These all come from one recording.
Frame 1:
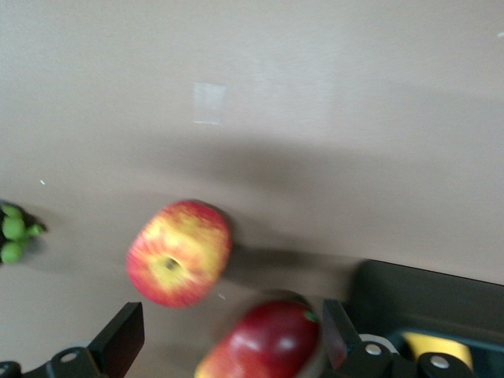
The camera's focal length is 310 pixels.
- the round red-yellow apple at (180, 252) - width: 6.2 cm
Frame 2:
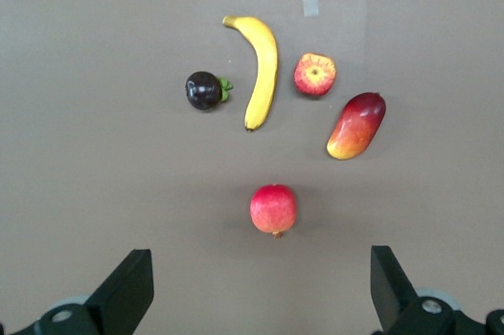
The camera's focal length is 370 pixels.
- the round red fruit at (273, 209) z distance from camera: 57.6 cm
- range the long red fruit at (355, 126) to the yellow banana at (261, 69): 17.3 cm
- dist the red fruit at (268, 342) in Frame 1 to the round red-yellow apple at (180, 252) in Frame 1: 9.8 cm
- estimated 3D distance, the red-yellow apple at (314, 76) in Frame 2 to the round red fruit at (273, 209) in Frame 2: 21.5 cm
